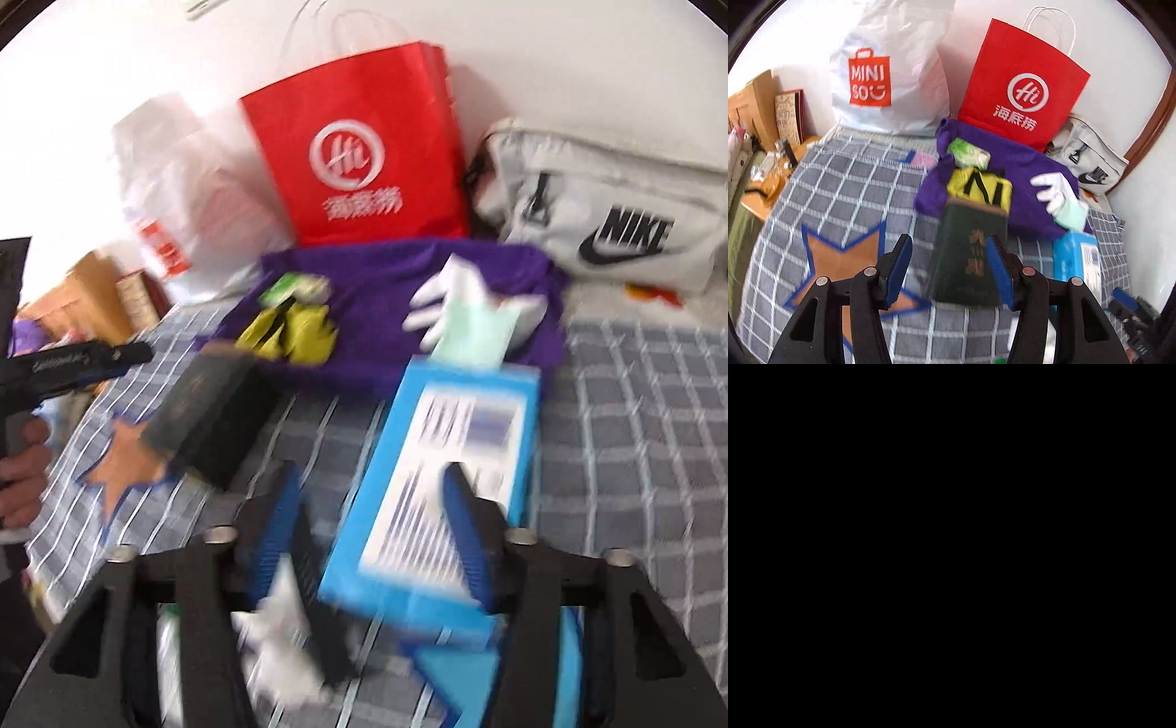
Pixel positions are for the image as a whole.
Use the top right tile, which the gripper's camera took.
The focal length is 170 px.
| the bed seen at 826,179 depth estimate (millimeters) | 226 |
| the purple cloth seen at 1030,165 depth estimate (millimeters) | 367 |
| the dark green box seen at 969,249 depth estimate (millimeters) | 166 |
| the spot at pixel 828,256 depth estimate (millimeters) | 169 |
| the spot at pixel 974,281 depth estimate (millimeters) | 148 |
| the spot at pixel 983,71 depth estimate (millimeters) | 252 |
